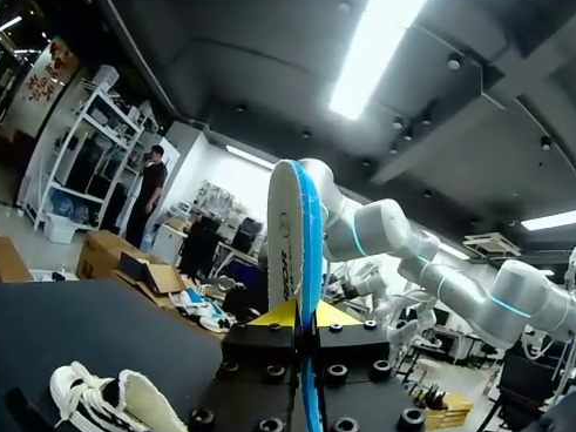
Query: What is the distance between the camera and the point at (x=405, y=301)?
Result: About 4.2 ft
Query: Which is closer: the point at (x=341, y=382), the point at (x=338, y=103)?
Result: The point at (x=341, y=382)
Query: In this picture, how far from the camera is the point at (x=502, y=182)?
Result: About 9.5 ft
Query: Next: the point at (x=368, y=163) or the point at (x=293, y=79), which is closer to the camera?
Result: The point at (x=293, y=79)
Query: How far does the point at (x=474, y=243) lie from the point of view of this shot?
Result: About 13.3 ft
